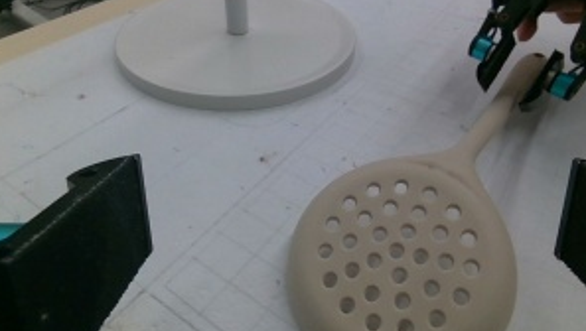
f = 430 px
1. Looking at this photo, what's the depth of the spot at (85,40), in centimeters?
~39 centimeters
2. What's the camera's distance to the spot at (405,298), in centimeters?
~18 centimeters
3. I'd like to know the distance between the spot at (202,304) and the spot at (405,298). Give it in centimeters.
~9 centimeters
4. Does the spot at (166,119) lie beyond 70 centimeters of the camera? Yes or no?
no
